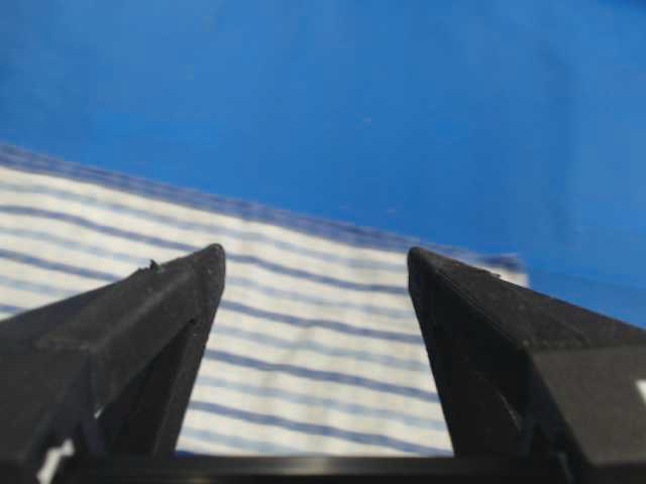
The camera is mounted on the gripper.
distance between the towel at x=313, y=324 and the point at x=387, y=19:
25.2 centimetres.
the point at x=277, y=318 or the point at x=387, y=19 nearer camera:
The point at x=277, y=318.
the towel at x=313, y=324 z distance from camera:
32.2 centimetres.
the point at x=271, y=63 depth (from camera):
42.3 centimetres.
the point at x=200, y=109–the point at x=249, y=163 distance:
5.1 centimetres.
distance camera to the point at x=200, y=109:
39.2 centimetres.
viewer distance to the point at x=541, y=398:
8.8 centimetres.
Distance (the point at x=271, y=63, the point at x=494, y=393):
33.5 centimetres.
